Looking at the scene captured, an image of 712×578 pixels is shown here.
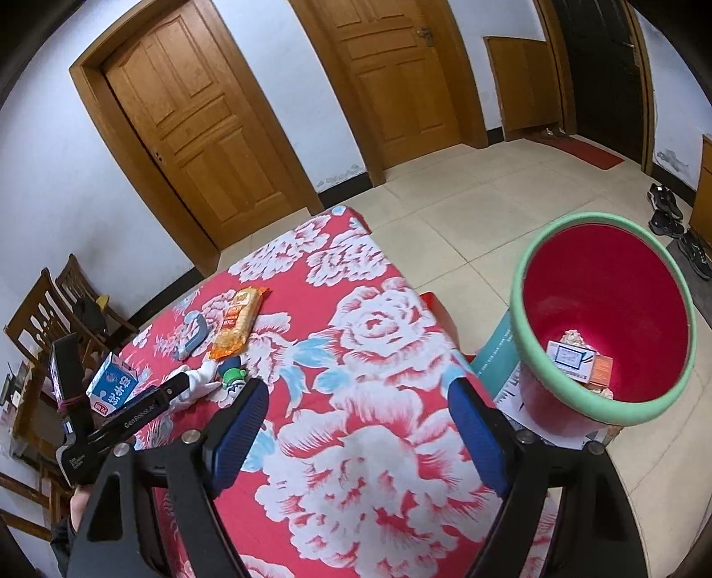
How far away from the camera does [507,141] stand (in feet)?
5.272

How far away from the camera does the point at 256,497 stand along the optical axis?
0.560ft

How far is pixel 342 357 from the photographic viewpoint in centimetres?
23.1

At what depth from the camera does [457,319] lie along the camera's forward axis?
33.62 inches

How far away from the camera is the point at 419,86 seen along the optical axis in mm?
1410

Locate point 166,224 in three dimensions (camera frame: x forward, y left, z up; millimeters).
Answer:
(1416, 1248, 555)

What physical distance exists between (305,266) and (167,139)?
6.083ft

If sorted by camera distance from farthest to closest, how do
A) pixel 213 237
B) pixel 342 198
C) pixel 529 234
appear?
1. pixel 213 237
2. pixel 342 198
3. pixel 529 234

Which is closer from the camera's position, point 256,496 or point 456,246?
point 256,496

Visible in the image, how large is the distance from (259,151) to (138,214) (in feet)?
2.997

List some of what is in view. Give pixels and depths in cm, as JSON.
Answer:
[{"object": "bin", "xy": [524, 320], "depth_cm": 21.7}]

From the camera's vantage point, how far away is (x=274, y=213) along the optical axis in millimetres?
1827

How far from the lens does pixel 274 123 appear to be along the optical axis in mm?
1236

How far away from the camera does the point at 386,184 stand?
65.35 inches

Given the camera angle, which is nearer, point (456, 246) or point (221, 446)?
point (221, 446)

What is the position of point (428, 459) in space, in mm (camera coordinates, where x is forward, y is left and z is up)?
(152, -46, -97)

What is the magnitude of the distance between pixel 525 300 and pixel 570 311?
0.608ft

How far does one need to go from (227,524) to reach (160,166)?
2.098m
